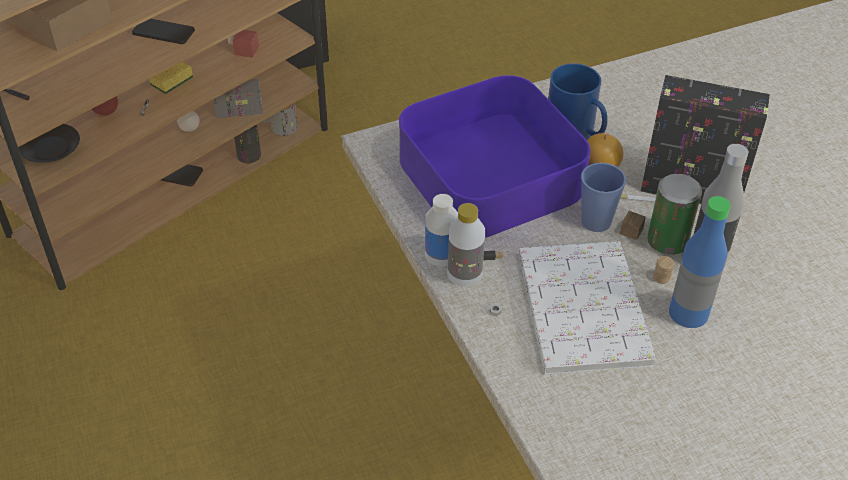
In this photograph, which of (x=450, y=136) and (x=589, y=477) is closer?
(x=589, y=477)

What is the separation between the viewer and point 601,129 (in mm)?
1879

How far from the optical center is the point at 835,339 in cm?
163.0

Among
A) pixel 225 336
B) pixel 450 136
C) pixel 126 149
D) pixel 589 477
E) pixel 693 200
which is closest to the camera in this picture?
pixel 589 477

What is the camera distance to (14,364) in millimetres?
2537

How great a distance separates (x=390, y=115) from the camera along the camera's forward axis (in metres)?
3.166

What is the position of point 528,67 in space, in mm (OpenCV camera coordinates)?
(317, -523, 3327)

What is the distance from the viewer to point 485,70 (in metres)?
3.315

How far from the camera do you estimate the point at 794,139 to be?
1.943 m

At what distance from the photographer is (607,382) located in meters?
1.573

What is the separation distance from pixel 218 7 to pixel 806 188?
5.041 feet

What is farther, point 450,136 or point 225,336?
point 225,336

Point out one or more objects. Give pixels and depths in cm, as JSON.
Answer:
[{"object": "book", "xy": [585, 308], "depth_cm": 164.6}, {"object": "cylinder", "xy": [663, 269], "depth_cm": 168.0}]

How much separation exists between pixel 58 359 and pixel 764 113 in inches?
66.55

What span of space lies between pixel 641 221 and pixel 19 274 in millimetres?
1673

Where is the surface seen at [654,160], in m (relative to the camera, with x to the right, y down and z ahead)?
(0.377, -0.130, 1.792)

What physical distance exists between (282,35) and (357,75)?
1.397ft

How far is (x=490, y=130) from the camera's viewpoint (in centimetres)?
195.0
